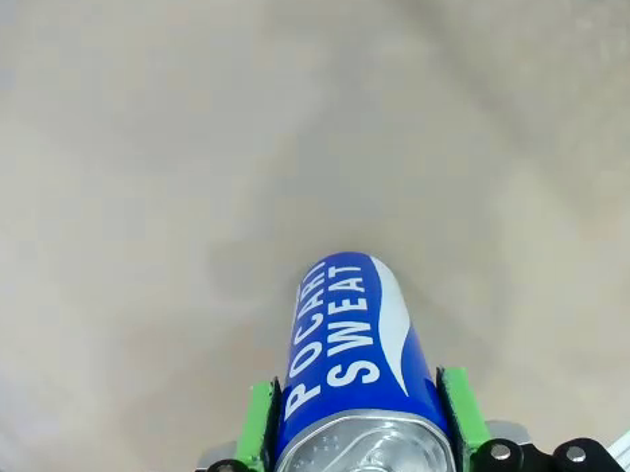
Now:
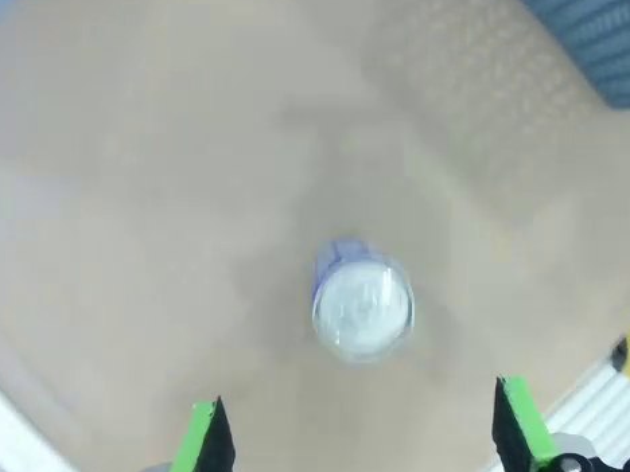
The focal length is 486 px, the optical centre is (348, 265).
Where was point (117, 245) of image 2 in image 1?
[28, 250]
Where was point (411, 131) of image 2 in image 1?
[450, 73]
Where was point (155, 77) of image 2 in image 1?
[60, 7]
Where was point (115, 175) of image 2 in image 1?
[15, 154]
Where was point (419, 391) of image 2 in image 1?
hidden
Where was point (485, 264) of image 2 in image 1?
[549, 273]
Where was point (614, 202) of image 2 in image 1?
out of view
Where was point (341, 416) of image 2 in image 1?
hidden
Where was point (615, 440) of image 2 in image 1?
out of view
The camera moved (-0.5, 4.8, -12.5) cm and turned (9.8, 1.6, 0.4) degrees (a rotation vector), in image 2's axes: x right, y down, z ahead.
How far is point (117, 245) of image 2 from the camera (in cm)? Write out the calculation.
In image 1: (28, 250)
Lens distortion: too large to triangulate
Depth by eye ≈ 35.0 cm
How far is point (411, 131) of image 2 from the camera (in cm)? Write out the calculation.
In image 1: (450, 73)
Lens distortion: too large to triangulate
Depth by eye ≈ 35.4 cm
